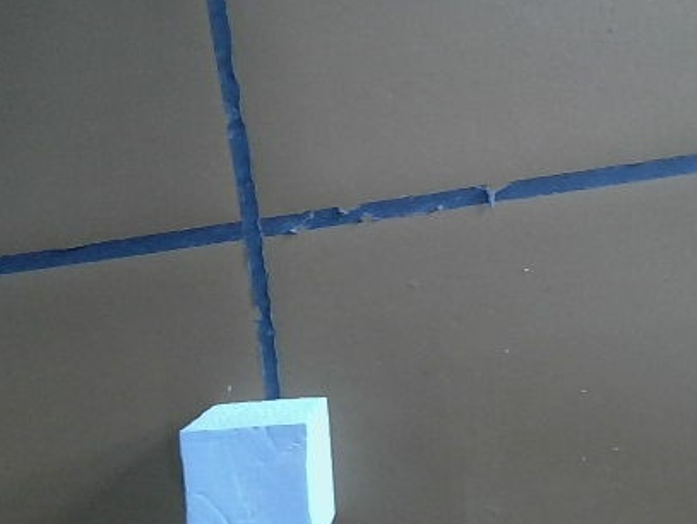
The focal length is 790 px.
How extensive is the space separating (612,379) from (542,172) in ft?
0.374

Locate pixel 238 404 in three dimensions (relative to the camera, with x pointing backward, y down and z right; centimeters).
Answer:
(-42.0, 7.4, -5.7)

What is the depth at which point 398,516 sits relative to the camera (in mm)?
416

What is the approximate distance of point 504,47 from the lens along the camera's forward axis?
405mm

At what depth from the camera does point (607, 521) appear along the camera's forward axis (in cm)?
40.6

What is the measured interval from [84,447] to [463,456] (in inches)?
7.82

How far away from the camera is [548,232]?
1.330 feet

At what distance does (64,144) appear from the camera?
428 millimetres

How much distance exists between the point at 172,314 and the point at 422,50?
0.624 feet

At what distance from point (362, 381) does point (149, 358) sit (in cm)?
11.2

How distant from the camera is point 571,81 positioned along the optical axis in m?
0.402

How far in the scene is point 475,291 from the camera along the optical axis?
41.0cm

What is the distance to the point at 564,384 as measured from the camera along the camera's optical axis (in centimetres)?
40.6

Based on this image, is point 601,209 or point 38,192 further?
point 38,192

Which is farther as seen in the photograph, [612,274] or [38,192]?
[38,192]

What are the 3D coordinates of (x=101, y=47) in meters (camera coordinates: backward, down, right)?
(-0.424, -0.113, -0.128)

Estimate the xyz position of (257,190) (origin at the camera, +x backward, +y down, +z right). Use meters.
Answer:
(-0.419, -0.037, -0.047)

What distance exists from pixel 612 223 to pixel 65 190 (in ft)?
0.939

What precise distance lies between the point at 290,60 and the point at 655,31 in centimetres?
19.1

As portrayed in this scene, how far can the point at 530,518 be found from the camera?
41.0 cm
